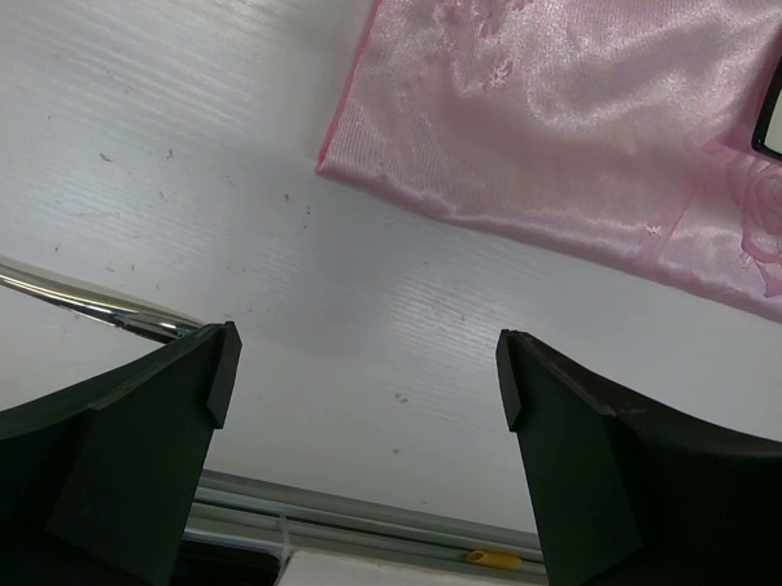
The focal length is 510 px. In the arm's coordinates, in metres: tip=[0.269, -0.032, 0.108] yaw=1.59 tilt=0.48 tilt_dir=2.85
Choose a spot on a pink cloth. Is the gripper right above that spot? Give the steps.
Pink cloth: at (568, 109)
Spot straight below the gripper: (340, 230)
Gap right in the picture ≈ 0.100 m
Gap up in the picture ≈ 0.055 m
Picture right, in the arm's axes = (cos(yaw), sin(yaw)) = (cos(1.59), sin(1.59)) = (-0.019, 1.000)
Picture up, in the arm's axes = (-sin(yaw), cos(yaw)) = (-1.000, -0.019)
Move = gap right × picture right + gap up × picture up = 0.100 × (-0.019, 1.000) + 0.055 × (-1.000, -0.019) = (-0.057, 0.099) m
Target = tip + move = (0.269, -0.032) + (-0.057, 0.099) = (0.212, 0.067) m
Distance to move = √((-0.057)² + 0.099²) = 0.114 m
Lined up (within 0.02 m)? 0.114 ≥ 0.02, so no
